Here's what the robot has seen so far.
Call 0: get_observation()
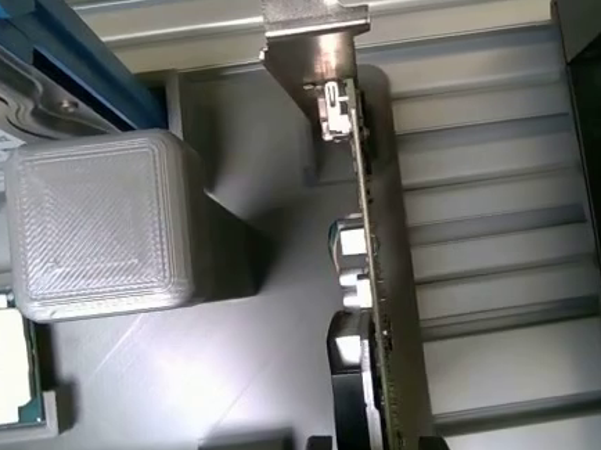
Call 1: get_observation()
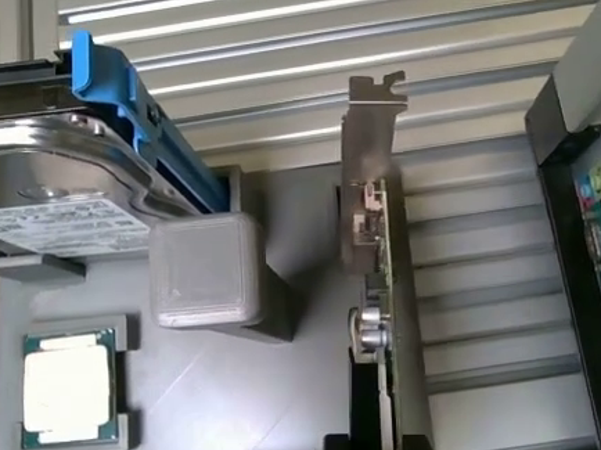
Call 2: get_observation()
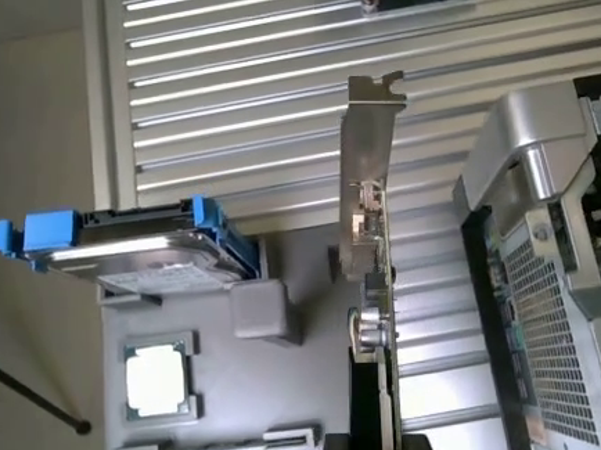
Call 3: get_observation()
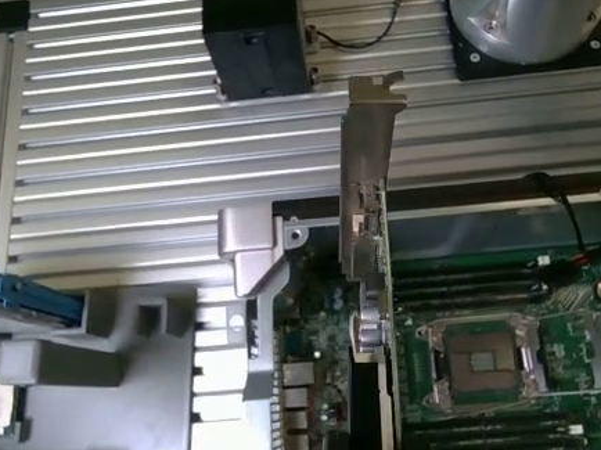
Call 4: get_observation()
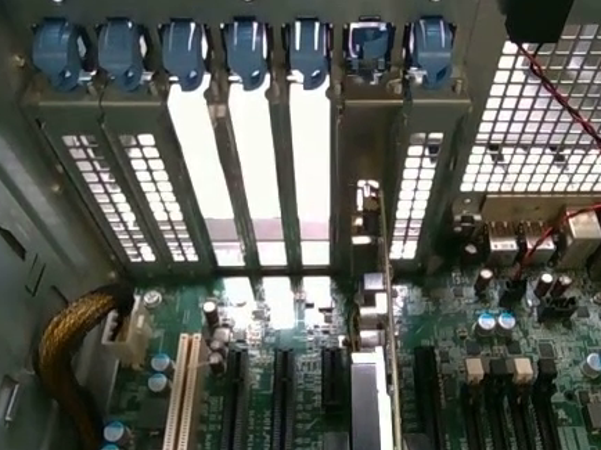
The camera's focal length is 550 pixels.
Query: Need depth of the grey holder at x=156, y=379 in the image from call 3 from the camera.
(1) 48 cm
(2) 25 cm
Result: 1
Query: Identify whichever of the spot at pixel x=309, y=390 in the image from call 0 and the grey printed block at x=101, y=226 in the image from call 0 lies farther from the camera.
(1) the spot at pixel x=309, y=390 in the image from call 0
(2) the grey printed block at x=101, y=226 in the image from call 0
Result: 1
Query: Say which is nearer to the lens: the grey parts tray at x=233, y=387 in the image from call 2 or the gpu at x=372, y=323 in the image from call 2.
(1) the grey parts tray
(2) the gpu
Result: 2
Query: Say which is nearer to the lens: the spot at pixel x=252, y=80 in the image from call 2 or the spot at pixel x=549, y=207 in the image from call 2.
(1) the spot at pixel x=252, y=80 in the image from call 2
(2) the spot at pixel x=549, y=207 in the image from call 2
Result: 2
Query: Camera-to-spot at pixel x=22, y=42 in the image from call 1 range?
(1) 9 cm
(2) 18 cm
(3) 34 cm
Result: 3
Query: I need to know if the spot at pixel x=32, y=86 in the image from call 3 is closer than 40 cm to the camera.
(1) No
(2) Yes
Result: 1
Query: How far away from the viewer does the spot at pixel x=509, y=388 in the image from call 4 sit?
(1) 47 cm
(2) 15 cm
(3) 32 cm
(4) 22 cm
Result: 4
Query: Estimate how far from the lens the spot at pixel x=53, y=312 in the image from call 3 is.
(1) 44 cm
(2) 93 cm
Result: 1
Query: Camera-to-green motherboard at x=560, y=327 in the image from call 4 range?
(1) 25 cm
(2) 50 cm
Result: 1
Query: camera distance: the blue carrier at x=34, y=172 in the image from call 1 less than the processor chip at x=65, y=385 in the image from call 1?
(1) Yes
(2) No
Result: 1
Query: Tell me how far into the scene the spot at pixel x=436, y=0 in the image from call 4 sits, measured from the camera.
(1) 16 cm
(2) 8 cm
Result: 1
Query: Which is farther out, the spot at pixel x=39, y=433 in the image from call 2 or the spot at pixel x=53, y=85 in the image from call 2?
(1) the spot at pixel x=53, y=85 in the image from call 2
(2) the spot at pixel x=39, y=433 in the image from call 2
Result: 1
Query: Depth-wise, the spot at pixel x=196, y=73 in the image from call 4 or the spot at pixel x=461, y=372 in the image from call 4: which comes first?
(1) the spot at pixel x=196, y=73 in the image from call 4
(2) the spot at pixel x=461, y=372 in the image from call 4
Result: 1
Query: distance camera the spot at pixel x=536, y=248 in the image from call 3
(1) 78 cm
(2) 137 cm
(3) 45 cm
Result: 3
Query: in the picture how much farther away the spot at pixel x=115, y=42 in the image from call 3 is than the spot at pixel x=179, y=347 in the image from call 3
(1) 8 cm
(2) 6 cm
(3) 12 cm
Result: 3
